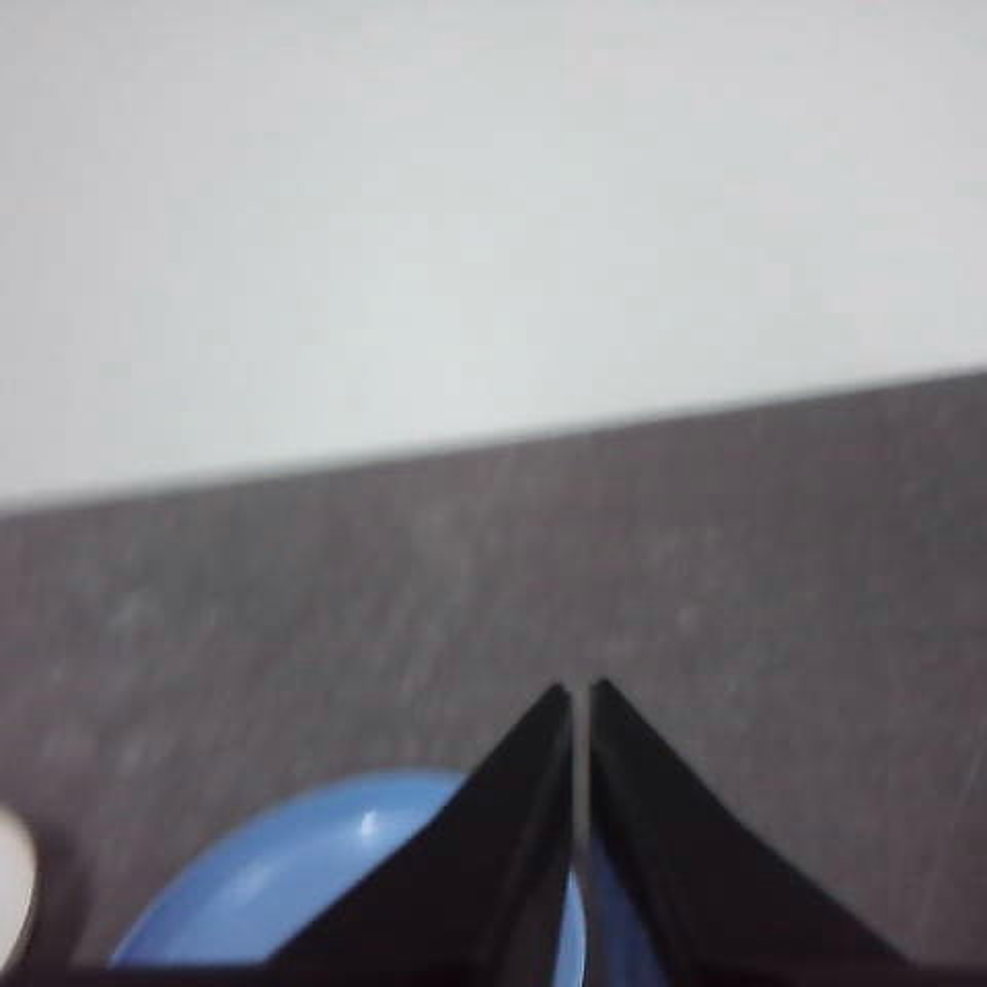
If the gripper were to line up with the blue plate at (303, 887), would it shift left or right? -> Left
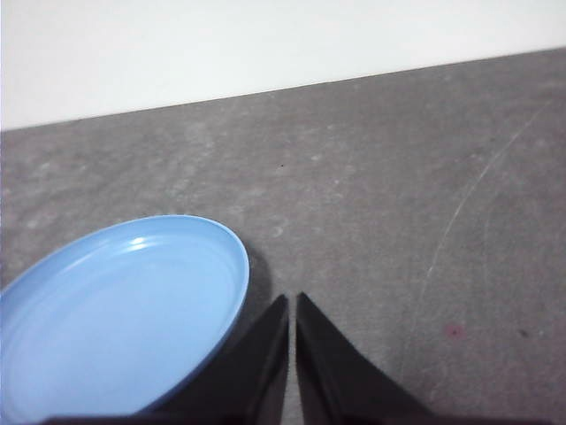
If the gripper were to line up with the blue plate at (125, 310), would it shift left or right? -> Left
